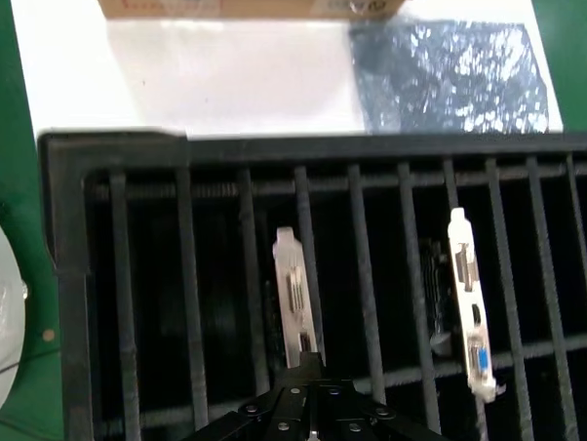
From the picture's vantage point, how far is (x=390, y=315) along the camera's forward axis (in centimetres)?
27.9

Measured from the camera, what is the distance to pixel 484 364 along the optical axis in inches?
9.62

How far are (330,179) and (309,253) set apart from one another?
0.173 feet

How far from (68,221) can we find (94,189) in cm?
2.8

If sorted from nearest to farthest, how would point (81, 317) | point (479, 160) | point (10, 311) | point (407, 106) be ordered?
point (81, 317) < point (479, 160) < point (407, 106) < point (10, 311)

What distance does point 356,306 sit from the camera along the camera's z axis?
0.873 ft

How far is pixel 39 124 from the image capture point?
0.327 m

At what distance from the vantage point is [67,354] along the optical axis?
0.659 ft

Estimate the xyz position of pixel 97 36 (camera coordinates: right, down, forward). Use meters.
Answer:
(-0.180, -0.169, 0.347)

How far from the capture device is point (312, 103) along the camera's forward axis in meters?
0.389

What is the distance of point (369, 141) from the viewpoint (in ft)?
0.824

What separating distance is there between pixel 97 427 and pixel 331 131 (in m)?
0.312

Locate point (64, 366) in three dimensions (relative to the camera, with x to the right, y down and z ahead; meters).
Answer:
(-0.122, 0.078, 0.200)

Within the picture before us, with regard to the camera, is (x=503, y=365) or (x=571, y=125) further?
(x=571, y=125)

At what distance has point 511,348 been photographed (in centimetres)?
28.1

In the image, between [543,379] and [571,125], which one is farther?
[571,125]

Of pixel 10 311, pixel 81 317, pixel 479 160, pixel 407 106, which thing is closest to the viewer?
pixel 81 317

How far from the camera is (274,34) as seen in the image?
388mm

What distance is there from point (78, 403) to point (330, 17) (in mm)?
397

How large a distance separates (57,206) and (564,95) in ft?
1.827

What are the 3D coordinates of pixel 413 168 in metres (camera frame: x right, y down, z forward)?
(0.087, -0.038, 0.277)

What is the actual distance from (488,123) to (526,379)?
266 millimetres
